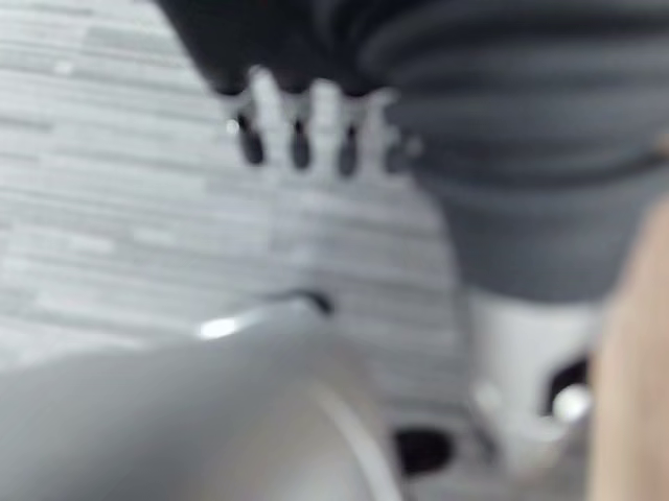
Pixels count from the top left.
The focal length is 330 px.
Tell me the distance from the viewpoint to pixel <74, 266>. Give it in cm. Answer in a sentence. It's about 56.5 centimetres away.
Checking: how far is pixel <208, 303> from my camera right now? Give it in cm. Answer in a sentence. Its depth is about 57.0 centimetres.
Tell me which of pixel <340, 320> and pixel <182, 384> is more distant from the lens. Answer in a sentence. Pixel <340, 320> is further.
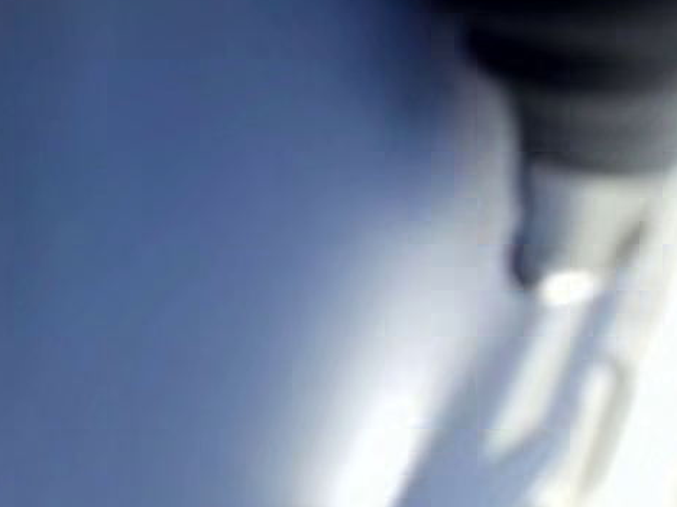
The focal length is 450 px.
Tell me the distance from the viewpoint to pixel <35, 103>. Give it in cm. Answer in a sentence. It's about 6.8 centimetres away.
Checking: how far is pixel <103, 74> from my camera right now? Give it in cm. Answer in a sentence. Its depth is about 7.3 centimetres.
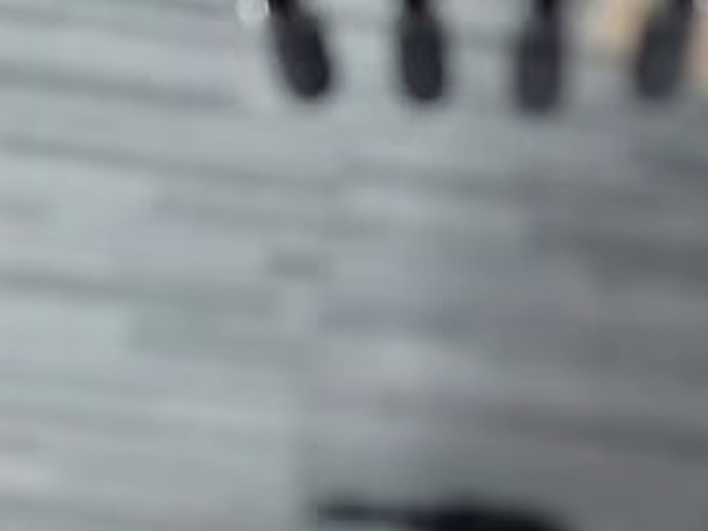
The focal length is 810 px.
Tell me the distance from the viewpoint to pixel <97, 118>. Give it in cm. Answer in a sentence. It's about 61.1 centimetres away.
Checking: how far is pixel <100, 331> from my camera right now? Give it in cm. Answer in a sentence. Its depth is about 60.1 centimetres.
